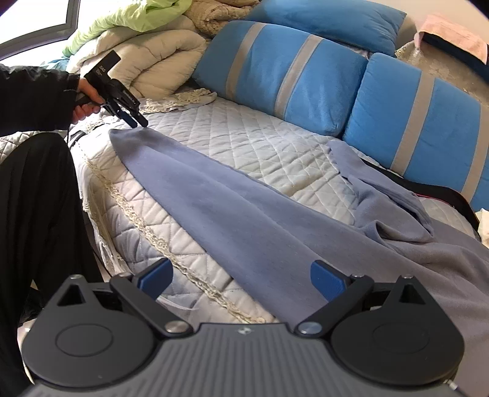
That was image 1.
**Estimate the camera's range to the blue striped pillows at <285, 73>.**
Approx. 61.4 centimetres.

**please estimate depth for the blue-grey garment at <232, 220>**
Approx. 25.6 centimetres.

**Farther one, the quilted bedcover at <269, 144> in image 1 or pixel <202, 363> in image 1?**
The quilted bedcover at <269, 144> in image 1.

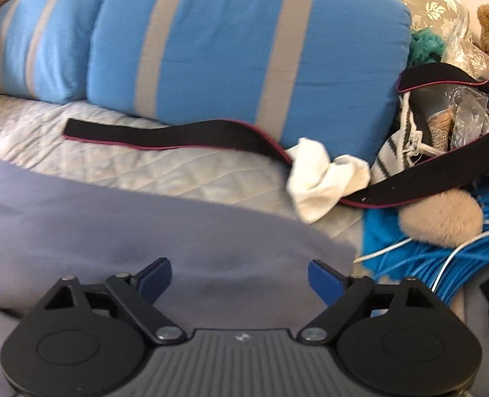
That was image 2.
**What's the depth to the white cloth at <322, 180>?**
Approx. 29.7 centimetres.

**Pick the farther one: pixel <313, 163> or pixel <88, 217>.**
Pixel <313, 163>.

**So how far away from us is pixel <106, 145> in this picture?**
Approx. 35.4 centimetres.

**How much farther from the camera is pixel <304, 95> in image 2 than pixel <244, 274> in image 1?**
10.9 centimetres.

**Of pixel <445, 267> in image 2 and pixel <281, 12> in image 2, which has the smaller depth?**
Pixel <445, 267> in image 2.

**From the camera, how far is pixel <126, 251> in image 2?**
Approx. 20.9 centimetres.

